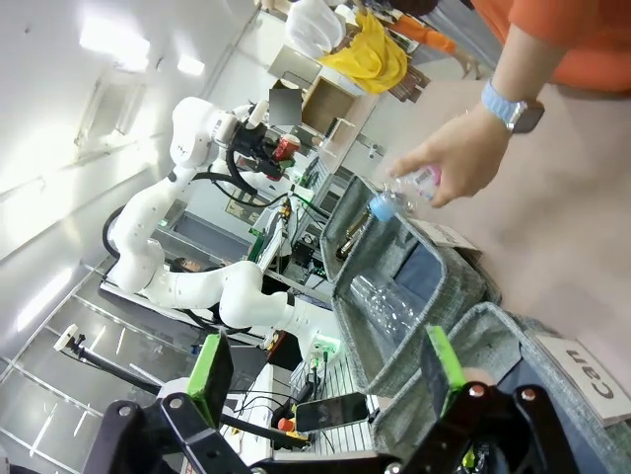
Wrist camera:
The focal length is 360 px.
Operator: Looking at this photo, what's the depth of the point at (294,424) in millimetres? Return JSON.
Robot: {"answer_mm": 971}
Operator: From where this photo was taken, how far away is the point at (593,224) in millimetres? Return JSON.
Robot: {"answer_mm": 319}
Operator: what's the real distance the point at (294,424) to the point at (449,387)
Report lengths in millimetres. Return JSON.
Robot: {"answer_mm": 1007}
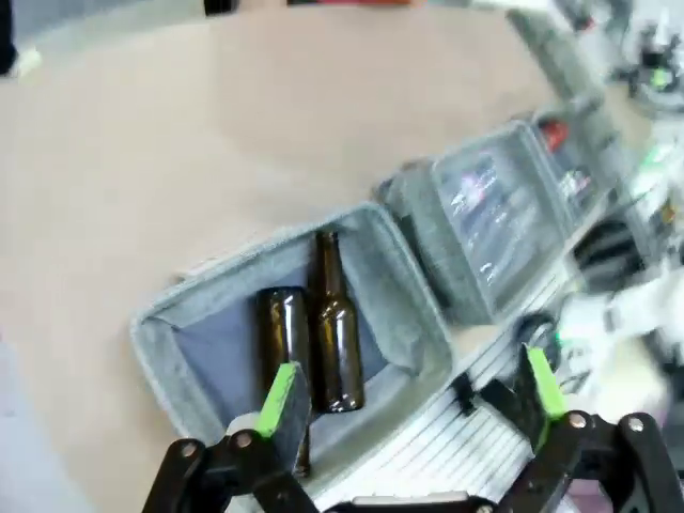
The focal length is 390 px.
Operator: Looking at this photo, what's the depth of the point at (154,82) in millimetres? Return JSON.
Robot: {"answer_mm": 399}
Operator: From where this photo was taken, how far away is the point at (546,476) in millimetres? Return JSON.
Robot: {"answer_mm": 70}
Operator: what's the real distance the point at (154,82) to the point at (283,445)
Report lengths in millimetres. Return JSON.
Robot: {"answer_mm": 453}
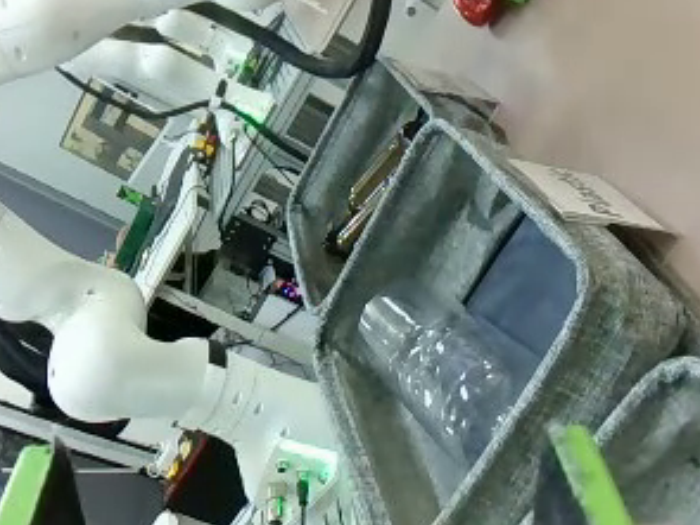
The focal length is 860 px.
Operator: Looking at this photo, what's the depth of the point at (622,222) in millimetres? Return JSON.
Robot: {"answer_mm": 499}
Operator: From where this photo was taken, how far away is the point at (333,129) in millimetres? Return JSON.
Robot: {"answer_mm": 990}
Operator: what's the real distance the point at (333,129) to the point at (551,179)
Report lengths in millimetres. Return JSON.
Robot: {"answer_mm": 470}
